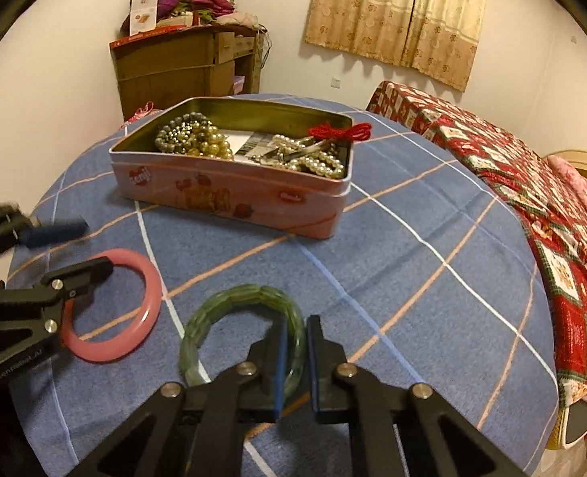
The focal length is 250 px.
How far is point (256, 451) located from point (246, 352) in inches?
2.01

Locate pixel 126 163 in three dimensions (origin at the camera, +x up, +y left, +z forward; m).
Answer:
(0.063, 0.133, 0.158)

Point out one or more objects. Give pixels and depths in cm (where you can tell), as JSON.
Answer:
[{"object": "red patterned cover", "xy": [543, 195]}, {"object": "green bangle", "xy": [238, 303]}, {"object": "blue checked tablecloth", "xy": [423, 276], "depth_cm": 15.9}, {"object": "wooden cabinet", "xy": [177, 70], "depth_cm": 89.0}, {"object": "pink bangle", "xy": [118, 308]}, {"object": "pink tin", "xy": [230, 195], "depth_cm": 16.3}]

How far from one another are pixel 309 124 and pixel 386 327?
0.752 ft

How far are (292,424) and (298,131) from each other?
0.280 m

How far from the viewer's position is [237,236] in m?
0.167

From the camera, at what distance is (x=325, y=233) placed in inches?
6.71

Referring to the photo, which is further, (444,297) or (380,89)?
(380,89)

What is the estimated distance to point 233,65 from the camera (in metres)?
1.125

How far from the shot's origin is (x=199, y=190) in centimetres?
16.5

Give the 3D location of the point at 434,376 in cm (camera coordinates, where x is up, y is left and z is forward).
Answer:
(-7.7, -8.1, 10.7)

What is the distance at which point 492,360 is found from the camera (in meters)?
0.110

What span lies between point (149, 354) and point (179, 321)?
2.6 centimetres

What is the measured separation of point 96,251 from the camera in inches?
5.62

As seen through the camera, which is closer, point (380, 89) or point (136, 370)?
point (136, 370)

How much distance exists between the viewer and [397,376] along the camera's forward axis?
108 mm

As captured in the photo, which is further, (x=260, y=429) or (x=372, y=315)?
(x=372, y=315)

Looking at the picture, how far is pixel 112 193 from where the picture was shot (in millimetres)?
187
